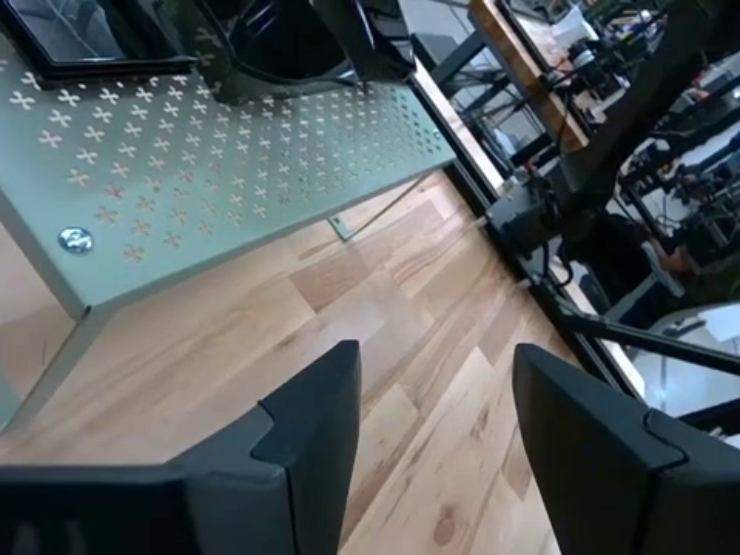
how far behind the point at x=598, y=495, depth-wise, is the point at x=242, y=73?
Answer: 15.1 centimetres
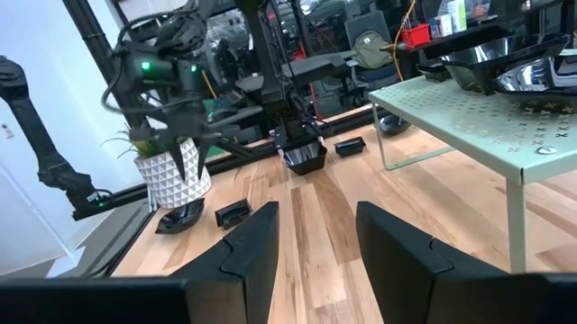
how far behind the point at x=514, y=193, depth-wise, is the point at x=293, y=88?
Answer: 52.9 centimetres
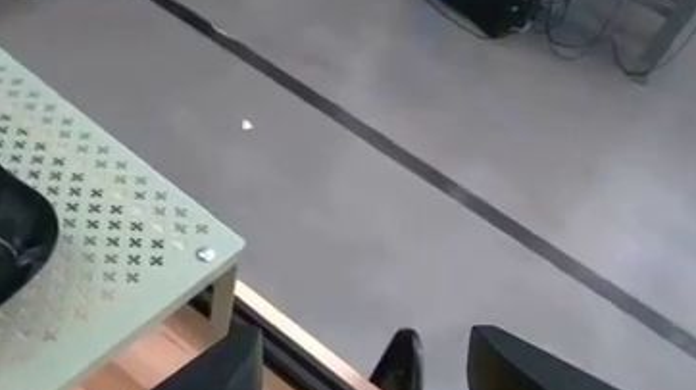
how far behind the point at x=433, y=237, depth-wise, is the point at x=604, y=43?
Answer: 114.4 centimetres
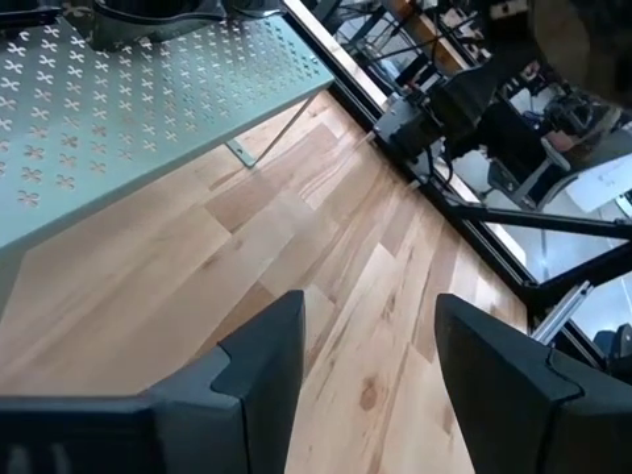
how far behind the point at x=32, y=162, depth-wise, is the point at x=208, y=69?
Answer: 10.6 centimetres
